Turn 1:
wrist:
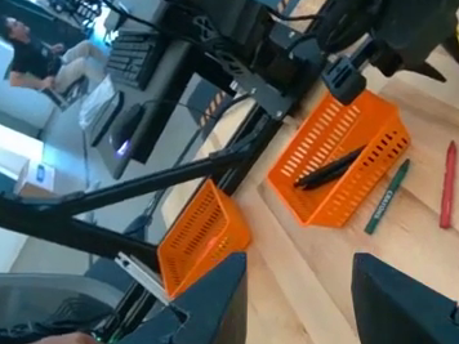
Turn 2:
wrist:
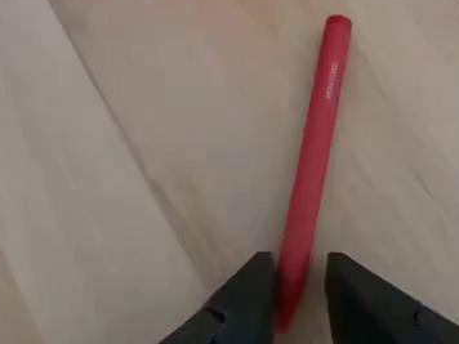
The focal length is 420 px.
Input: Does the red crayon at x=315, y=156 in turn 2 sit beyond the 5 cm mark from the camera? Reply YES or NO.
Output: YES.
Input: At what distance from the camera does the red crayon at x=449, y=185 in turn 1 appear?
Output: The distance from the camera to the red crayon at x=449, y=185 in turn 1 is 37.2 cm.
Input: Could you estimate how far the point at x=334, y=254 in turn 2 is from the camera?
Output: The depth at the point at x=334, y=254 in turn 2 is 10.2 cm.
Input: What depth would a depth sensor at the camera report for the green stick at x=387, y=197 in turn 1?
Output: Seen from the camera, the green stick at x=387, y=197 in turn 1 lies at a depth of 42.2 cm.
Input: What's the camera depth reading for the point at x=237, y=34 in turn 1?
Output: Measured from the camera, the point at x=237, y=34 in turn 1 is 52.8 cm away.
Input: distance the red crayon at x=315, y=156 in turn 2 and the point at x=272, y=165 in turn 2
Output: The 3D distance between the red crayon at x=315, y=156 in turn 2 and the point at x=272, y=165 in turn 2 comes to 1.3 cm.
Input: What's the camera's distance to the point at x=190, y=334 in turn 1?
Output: The point at x=190, y=334 in turn 1 sits 6.3 cm from the camera.
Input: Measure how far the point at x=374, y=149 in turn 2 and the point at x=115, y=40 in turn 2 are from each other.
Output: The estimated distance from the point at x=115, y=40 in turn 2 to the point at x=374, y=149 in turn 2 is 8.2 cm.
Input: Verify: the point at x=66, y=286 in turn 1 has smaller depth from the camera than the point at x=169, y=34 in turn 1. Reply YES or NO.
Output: NO.
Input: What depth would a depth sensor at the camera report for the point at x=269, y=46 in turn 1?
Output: The depth at the point at x=269, y=46 in turn 1 is 57.6 cm.
